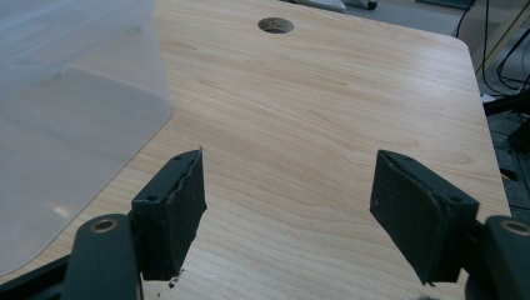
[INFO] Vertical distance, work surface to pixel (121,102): 0.046m
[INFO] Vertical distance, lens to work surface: 0.164m
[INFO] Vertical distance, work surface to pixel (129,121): 0.029m
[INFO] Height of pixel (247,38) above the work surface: 0.000m
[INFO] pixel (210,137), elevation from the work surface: 0.000m
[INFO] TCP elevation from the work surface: 0.076m
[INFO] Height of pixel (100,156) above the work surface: 0.023m
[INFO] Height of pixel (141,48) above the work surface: 0.070m
